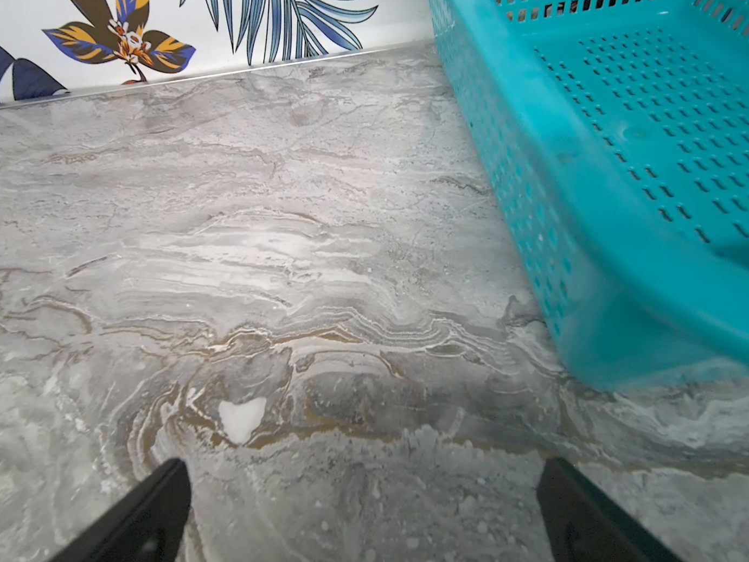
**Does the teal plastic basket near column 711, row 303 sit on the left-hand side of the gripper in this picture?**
No.

